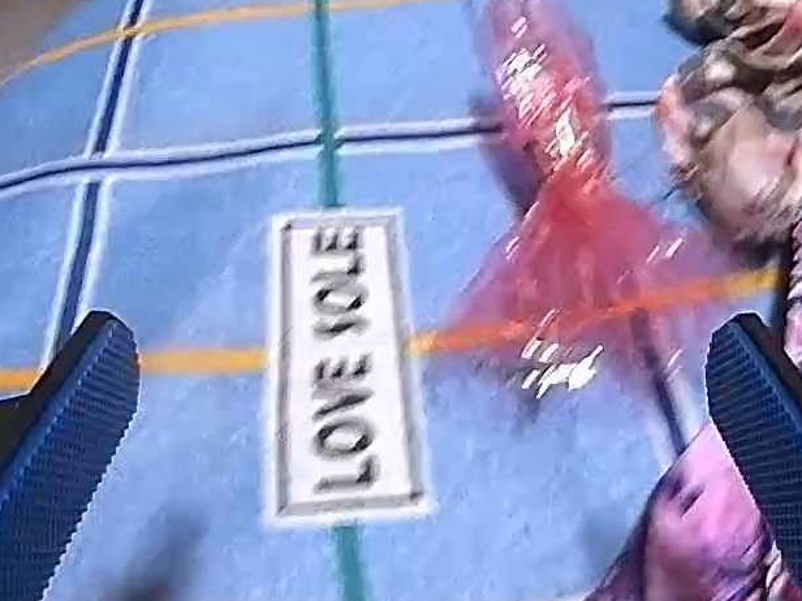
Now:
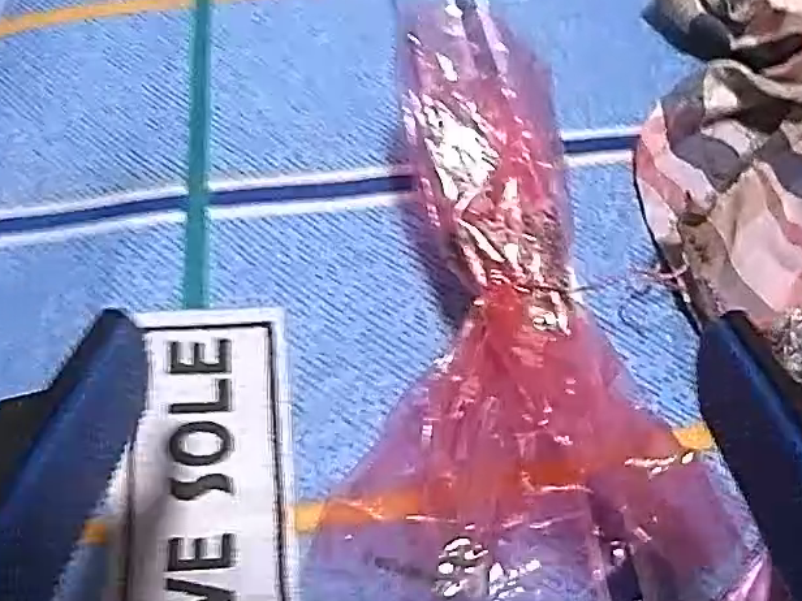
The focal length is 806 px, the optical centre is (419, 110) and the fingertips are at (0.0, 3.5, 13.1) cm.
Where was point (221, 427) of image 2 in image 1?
[356, 286]
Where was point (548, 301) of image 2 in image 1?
[597, 185]
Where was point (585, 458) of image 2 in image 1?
[629, 289]
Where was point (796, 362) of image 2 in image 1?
[773, 226]
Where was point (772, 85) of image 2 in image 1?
[757, 59]
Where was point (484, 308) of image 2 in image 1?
[553, 183]
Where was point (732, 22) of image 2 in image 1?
[728, 20]
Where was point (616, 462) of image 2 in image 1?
[653, 299]
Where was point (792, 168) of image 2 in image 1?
[775, 115]
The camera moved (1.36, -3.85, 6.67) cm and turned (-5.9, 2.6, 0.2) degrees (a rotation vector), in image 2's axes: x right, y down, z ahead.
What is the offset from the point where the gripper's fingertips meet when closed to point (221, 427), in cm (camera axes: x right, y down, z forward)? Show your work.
Match in image 1: (356, 286)
Lens distortion: too large to triangulate
Depth by eye ≈ 15.0 cm
Right of the camera ≈ -4.0 cm
Down from the camera ≈ 6.4 cm
Offset = (right, down, depth) - fingertips = (-4.0, 6.4, 15.0) - (0.0, 3.5, 13.1) = (-4.0, 2.9, 1.9) cm
Would the fingertips close on that exact spot? no
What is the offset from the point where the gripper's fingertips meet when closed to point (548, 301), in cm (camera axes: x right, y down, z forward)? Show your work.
Match in image 1: (597, 185)
Lens distortion: small
With the camera's turn undone = (597, 185) rotated by (5.9, -2.6, -0.2) degrees = (558, 101)
Shift in y = 101 - 301 = -200 px
Pixels from centre = 101 - 110 = -9 px
Depth = (focal length · move down - pixels from centre · move ahead) / shift = (806 · (-3.85) - (-9) · 6.67) / (-200) = (-3103.1 - (-60.03)) / (-200) = -3043.07 / (-200) = 15.2 cm
Right of the camera = (x - centre x) · depth / focal length = (548 - 419) · 15.2 / 806 = 2.4 cm
Down from the camera = (y - centre y) · depth / focal length = (301 - 110) · 15.2 / 806 = 3.6 cm
Offset = (right, down, depth) - fingertips = (2.4, 3.6, 15.2) - (0.0, 3.5, 13.1) = (2.4, 0.1, 2.1) cm
Would the fingertips close on that exact spot? no
